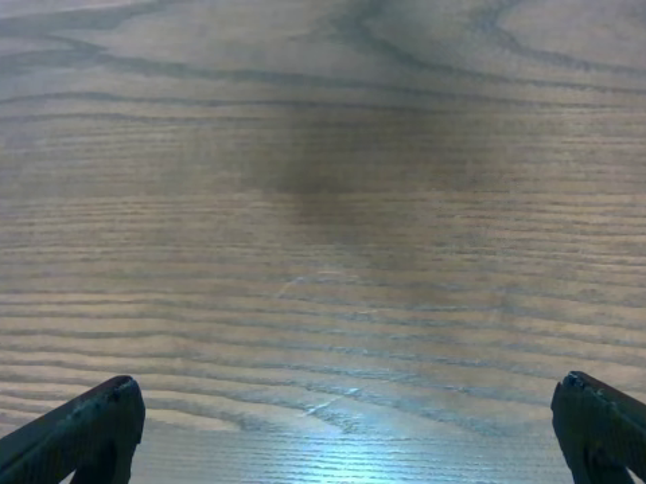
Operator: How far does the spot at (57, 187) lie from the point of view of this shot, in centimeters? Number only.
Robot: 29.7
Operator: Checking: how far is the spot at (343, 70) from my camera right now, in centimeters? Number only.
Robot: 28.3
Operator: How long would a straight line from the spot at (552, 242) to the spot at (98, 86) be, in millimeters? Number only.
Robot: 311
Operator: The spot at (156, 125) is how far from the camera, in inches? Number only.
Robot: 11.6
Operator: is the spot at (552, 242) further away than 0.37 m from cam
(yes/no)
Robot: no
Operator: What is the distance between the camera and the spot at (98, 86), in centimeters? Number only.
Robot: 30.4
